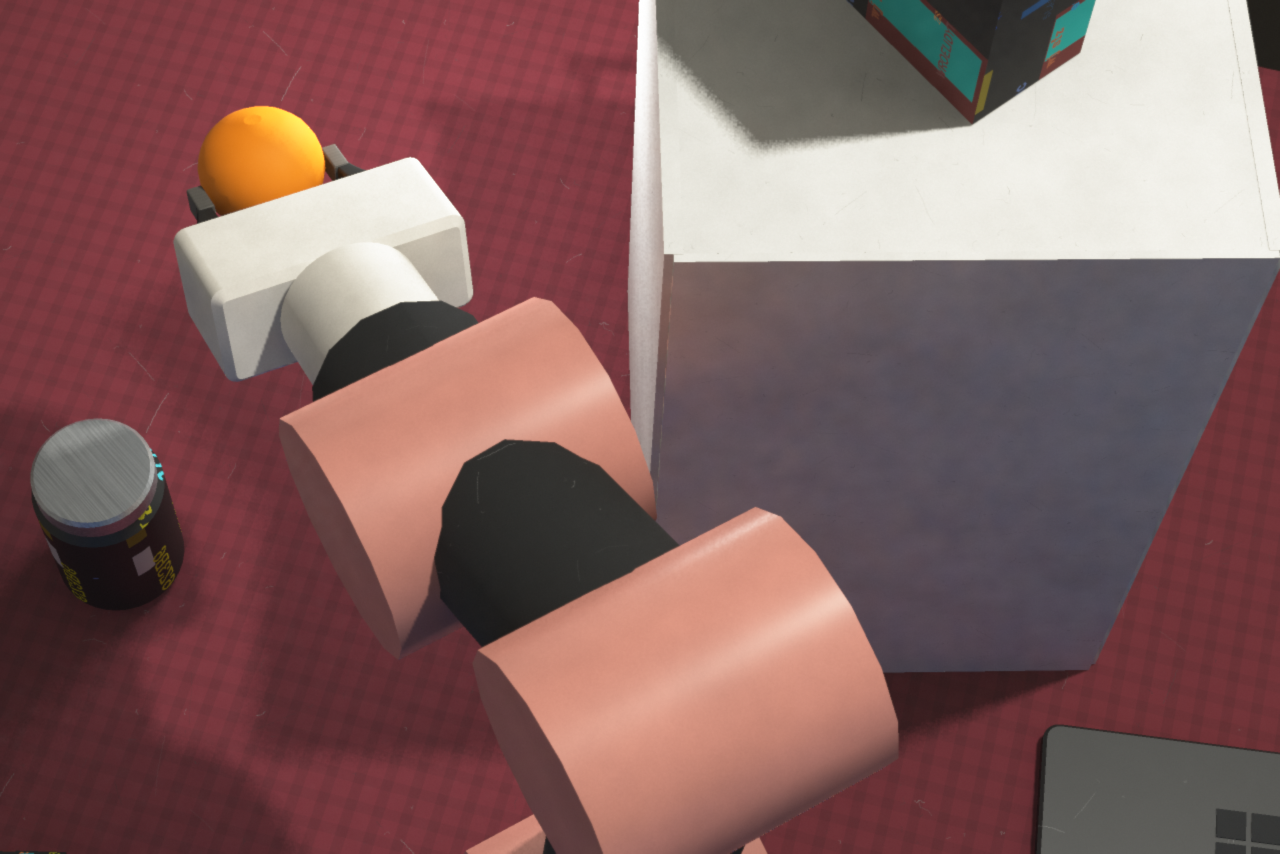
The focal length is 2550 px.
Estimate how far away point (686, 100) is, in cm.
107.5
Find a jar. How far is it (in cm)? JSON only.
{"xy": [107, 514], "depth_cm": 133.8}
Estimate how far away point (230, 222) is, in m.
1.142
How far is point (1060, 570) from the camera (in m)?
1.309
